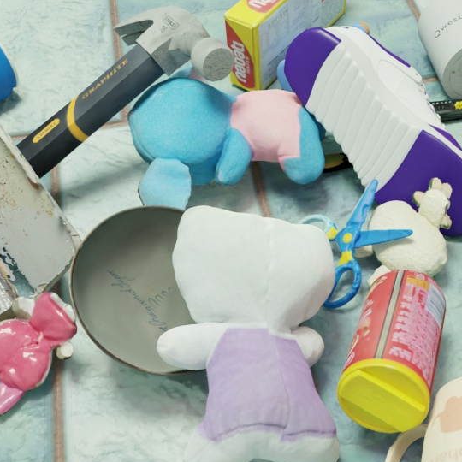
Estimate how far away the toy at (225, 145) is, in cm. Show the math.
Edges: (132, 140), (321, 140)
Actual size ~ 18.1 cm
Apparent size = 321 - 132 = 189 px
Focal length ~ 790 px
Depth = focal length * actual size / apparent size = 790 * 18.1 / 189 = 75.7 cm
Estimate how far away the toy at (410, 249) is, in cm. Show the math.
Edges: (432, 179), (432, 276)
Actual size ~ 8.8 cm
Apparent size = 276 - 179 = 97 px
Depth = focal length * actual size / apparent size = 790 * 8.8 / 97 = 71.7 cm
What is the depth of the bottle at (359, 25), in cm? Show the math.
Edges: (279, 87), (367, 23)
Actual size ~ 12.3 cm
Apparent size = sqrt((367 - 279)**2 + (87 - 23)**2) = 109 px
Depth = focal length * actual size / apparent size = 790 * 12.3 / 109 = 89.1 cm
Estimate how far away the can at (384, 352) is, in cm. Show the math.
Edges: (405, 270), (378, 432)
Actual size ~ 12.6 cm
Apparent size = sqrt((405 - 378)**2 + (432 - 270)**2) = 164 px
Depth = focal length * actual size / apparent size = 790 * 12.6 / 164 = 60.7 cm
